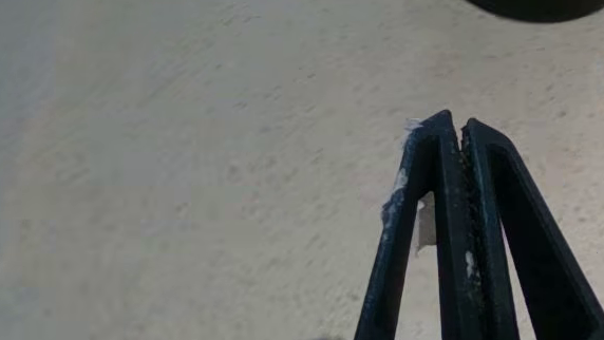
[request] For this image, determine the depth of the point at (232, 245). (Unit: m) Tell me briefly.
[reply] 0.357 m or so.
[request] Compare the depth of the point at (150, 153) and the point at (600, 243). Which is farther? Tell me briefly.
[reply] The point at (150, 153), I'd say.
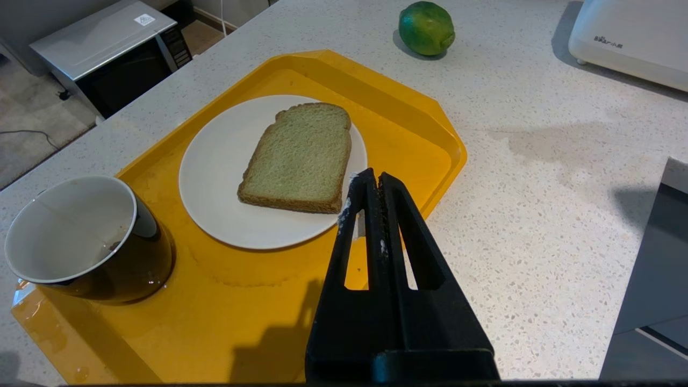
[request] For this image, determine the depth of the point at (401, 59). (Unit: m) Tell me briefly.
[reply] 0.499 m or so.
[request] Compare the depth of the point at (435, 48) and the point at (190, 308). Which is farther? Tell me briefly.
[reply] The point at (435, 48), I'd say.
